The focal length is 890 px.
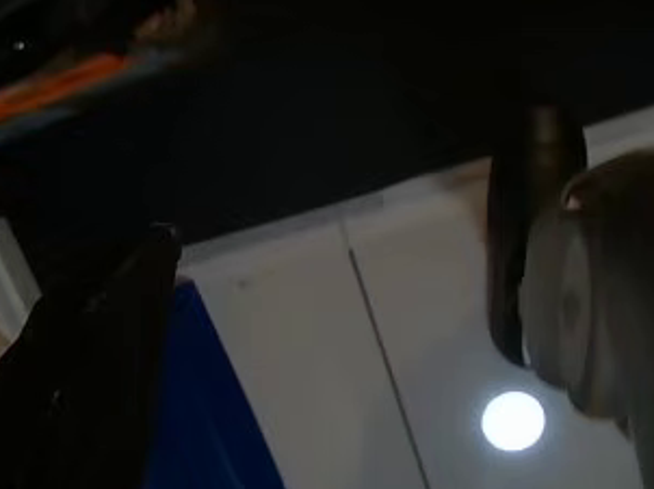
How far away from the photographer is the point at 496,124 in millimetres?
643

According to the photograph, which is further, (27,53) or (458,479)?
(458,479)

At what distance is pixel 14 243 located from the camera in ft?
2.08

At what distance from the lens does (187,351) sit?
69.8 centimetres

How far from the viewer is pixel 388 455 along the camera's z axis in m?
0.70

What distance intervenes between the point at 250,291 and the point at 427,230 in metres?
0.14

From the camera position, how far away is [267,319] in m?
0.69

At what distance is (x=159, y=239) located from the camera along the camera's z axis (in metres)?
0.10

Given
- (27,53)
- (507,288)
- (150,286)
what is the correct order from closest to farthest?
1. (150,286)
2. (27,53)
3. (507,288)

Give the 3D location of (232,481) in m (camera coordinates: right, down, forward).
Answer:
(-0.073, 0.185, 0.717)

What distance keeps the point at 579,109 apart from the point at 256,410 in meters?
0.34

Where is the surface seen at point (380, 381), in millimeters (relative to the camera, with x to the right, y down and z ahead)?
(42, 106, 695)

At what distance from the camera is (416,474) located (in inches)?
27.79

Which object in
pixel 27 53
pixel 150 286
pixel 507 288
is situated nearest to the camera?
pixel 150 286

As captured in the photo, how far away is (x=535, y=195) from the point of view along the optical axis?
2.061 ft

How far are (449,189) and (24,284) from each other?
31.0cm

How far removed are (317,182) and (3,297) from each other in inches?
9.13

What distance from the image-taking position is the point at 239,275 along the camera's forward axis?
0.69 m

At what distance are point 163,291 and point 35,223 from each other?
2.003ft

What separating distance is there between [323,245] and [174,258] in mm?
570

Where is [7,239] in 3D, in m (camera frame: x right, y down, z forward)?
(-0.221, -0.005, 0.632)

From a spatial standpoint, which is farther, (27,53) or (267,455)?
(267,455)

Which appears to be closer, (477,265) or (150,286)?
(150,286)
